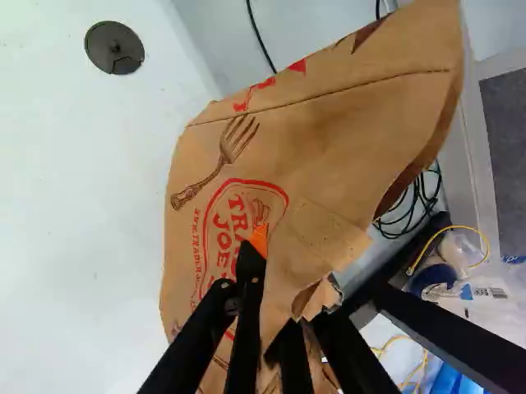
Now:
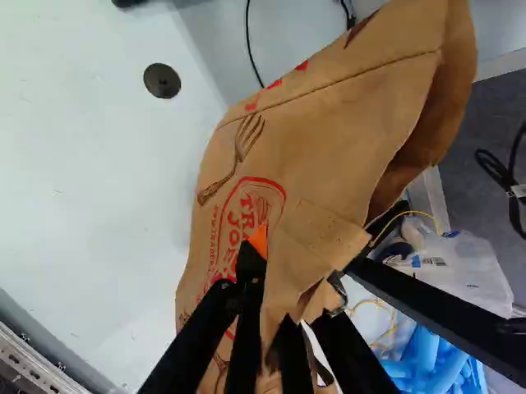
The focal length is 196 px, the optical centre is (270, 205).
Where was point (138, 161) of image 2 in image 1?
[77, 172]
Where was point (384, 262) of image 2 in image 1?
[423, 292]
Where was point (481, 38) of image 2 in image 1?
out of view
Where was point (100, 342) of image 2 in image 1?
out of view
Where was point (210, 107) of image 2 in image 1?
[192, 88]
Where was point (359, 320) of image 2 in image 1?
[388, 358]
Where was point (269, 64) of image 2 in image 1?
[277, 29]
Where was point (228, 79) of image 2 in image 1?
[218, 47]
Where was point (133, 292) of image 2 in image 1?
[82, 368]
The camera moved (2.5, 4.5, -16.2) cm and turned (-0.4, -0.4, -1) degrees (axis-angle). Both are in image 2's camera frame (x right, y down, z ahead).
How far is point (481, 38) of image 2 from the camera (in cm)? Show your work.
Match in image 1: out of view, so can't triangulate
Depth ≈ 41.9 cm
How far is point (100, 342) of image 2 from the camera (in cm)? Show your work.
Match in image 1: out of view, so can't triangulate
Depth ≈ 45.1 cm
